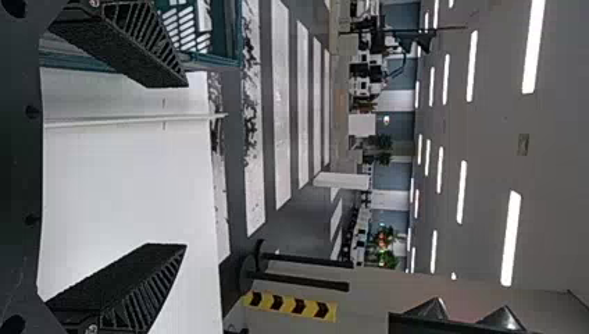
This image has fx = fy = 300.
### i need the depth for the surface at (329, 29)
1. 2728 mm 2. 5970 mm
2. 5970 mm

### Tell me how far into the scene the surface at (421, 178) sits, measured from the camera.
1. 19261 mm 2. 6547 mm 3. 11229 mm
3. 11229 mm

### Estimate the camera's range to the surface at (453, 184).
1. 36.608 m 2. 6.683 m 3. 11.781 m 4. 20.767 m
2. 6.683 m

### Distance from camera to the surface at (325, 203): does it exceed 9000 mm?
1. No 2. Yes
1. No

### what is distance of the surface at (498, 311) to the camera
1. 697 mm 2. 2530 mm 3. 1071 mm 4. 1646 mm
4. 1646 mm

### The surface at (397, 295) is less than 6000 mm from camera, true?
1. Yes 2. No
1. Yes

